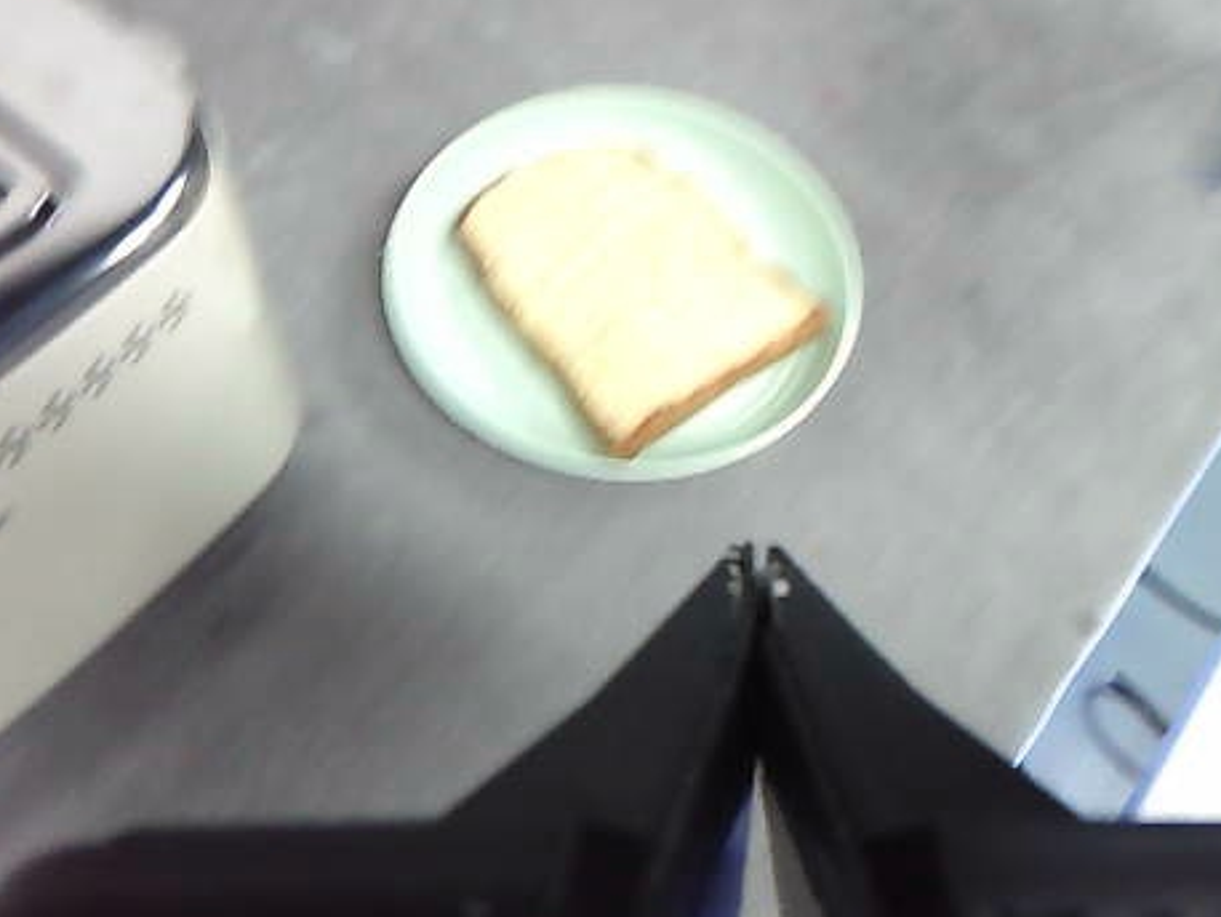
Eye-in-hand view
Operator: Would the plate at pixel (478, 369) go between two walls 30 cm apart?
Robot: Yes.
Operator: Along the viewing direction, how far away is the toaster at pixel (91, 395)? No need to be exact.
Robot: Approx. 33 cm.
